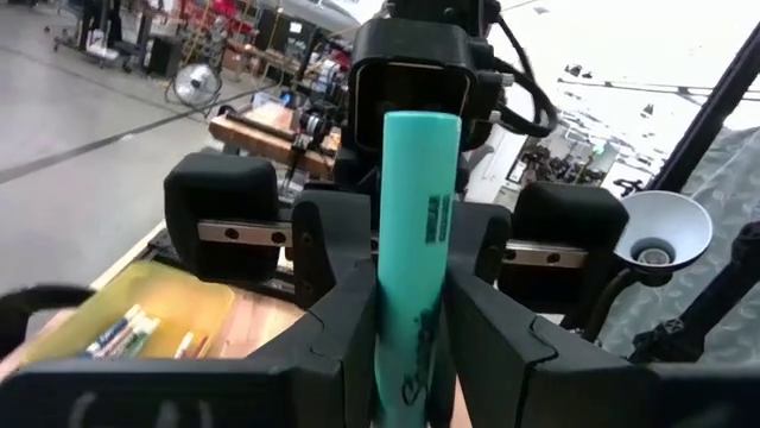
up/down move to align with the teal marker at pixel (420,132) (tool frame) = 44 millimeters up.
